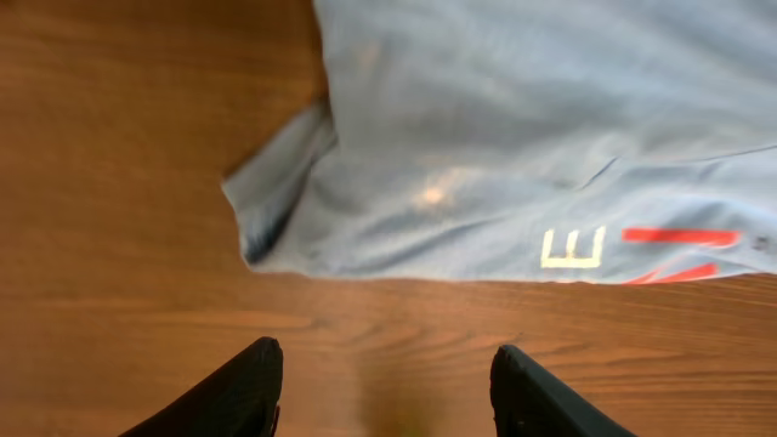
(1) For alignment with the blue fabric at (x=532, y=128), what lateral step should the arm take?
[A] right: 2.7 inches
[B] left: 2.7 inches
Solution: A
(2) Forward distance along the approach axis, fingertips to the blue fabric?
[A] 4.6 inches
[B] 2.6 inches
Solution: A
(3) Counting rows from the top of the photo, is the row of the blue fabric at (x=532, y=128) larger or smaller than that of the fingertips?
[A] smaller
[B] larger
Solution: A
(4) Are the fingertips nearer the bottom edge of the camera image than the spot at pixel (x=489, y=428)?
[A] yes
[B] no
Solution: B
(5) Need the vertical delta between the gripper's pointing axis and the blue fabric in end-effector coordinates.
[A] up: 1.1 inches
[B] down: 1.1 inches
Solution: A
